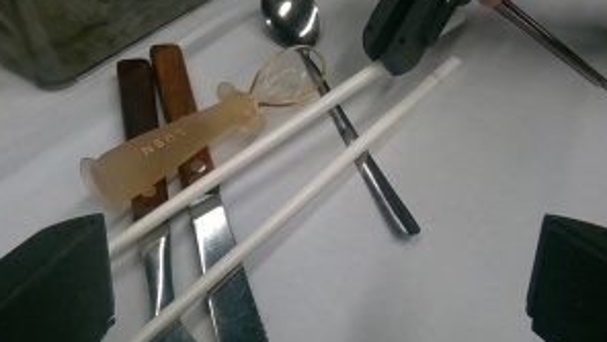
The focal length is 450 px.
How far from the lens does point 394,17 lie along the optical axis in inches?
8.67

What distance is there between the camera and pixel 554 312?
0.077m

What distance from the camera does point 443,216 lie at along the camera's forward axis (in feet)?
0.623

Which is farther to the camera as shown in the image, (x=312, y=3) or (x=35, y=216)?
(x=312, y=3)

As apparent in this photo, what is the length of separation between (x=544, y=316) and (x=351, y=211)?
108mm

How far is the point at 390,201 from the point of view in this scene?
0.187 metres

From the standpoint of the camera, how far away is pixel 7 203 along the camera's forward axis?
159 mm

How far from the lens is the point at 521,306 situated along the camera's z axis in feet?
0.541

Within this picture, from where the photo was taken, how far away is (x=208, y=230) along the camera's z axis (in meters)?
0.160

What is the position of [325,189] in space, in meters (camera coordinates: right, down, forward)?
(0.009, 0.008, 0.190)

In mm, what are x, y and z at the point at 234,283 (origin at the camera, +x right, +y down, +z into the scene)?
(-23, 38, 148)

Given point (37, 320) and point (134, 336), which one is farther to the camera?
point (134, 336)

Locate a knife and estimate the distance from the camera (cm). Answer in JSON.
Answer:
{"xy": [238, 334], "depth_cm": 13.7}

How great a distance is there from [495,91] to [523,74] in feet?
0.108

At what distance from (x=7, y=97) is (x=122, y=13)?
0.220ft

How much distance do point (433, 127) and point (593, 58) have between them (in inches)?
6.23

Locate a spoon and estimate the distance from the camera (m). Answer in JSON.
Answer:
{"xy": [384, 193], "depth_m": 0.190}

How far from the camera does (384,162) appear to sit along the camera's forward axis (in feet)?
0.679

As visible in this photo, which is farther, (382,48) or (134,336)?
(382,48)
